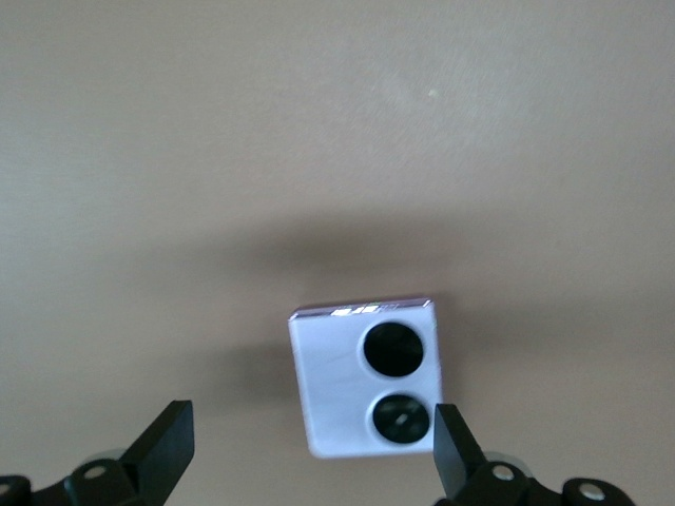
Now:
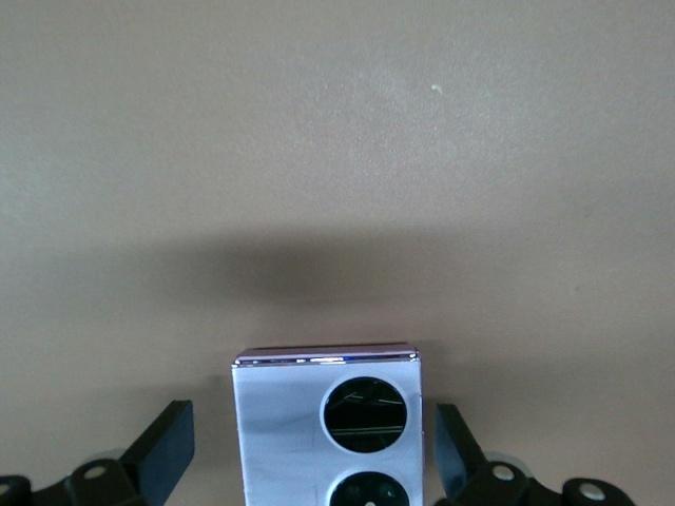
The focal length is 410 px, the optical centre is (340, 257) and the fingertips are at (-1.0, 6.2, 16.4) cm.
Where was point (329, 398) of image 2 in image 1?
[365, 338]
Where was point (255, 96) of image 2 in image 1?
[292, 111]
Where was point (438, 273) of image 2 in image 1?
[444, 239]
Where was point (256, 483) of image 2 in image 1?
[314, 406]
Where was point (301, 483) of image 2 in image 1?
[348, 404]
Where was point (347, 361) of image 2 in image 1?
[377, 310]
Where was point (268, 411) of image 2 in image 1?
[319, 351]
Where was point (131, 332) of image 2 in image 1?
[209, 300]
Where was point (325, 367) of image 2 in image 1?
[360, 316]
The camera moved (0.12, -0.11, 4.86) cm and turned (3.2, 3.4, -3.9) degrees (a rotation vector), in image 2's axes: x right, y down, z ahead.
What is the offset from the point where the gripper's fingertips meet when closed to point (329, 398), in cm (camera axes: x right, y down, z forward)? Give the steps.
Match in image 1: (365, 338)
Lens distortion: small
Corrected for the turn = (365, 338) rotated by (-3.2, -3.4, 3.9) degrees = (334, 363)
Parallax in y = 363 − 398 = -35 px
Pixels from centre = 363 − 257 = 106 px
Depth = (focal length × move down − pixels from centre × move ahead) / parallax = (410 × (-0.11) − 106 × 4.86) / (-35) = (-45.1 − 515.16) / (-35) = -560.26 / (-35) = 16.0 cm
Right of the camera = (x − centre x) × depth / focal length = (329 − 340) × 16.0 / 410 = -0.4 cm
Down from the camera = (y − centre y) × depth / focal length = (398 − 257) × 16.0 / 410 = 5.5 cm
From the fingertips = (right, down, depth) − fingertips = (-0.4, 5.5, 16.0) − (-1.0, 6.2, 16.4) = (0.6, -0.7, -0.4) cm
Would closing now pinch that exact spot? yes
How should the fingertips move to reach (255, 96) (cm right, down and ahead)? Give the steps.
Match in image 1: (292, 111)
Lens distortion: small
Corrected for the turn = (292, 111) rotated by (-3.2, -3.4, 3.9) degrees = (277, 132)
Parallax in y = 132 − 96 = 36 px
Pixels from centre = 132 − 257 = -125 px
Depth = (focal length × move down − pixels from centre × move ahead) / parallax = (410 × (-0.11) − (-125) × 4.86) / 36 = (-45.1 − (-607.5)) / 36 = 562.4 / 36 = 15.6 cm
Right of the camera = (x − centre x) × depth / focal length = (255 − 340) × 15.6 / 410 = -3.2 cm
Down from the camera = (y − centre y) × depth / focal length = (96 − 257) × 15.6 / 410 = -6.1 cm
From the fingertips = (right, down, depth) − fingertips = (-3.2, -6.1, 15.6) − (-1.0, 6.2, 16.4) = (-2.2, -12.3, -0.8) cm
Would closing now pinch that exact spot? no
